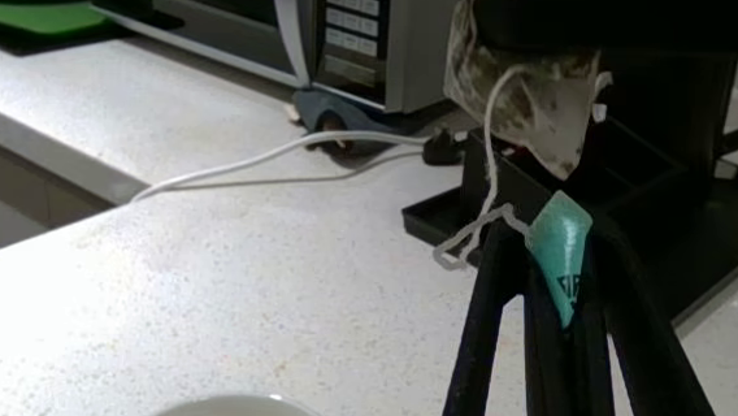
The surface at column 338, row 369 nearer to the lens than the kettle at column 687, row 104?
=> Yes.
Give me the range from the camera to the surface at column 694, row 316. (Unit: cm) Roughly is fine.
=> 62 cm.
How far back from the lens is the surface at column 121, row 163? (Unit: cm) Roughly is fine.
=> 81 cm.
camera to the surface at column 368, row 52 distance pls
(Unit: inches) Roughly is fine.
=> 34 in.
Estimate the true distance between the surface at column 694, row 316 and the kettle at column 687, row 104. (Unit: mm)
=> 217 mm.
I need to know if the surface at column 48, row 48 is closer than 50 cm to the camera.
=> No.
